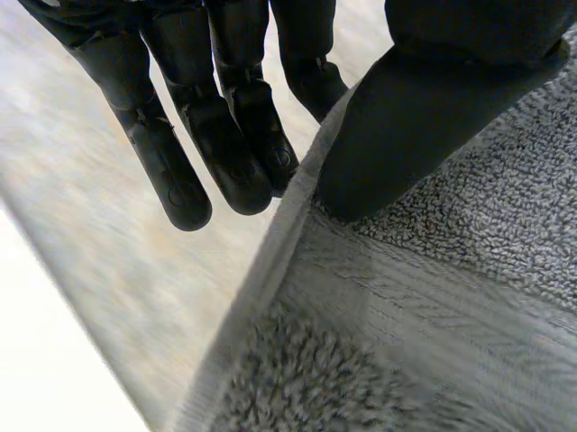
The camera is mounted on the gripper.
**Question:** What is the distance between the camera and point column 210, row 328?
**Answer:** I'd estimate 0.569 m.

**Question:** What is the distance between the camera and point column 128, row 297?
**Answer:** I'd estimate 0.575 m.

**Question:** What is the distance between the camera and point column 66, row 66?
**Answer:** I'd estimate 0.578 m.

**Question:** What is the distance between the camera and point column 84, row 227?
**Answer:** I'd estimate 0.582 m.

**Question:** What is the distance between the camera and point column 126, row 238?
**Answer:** I'd estimate 0.581 m.

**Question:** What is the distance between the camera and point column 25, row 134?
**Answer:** I'd estimate 0.575 m.

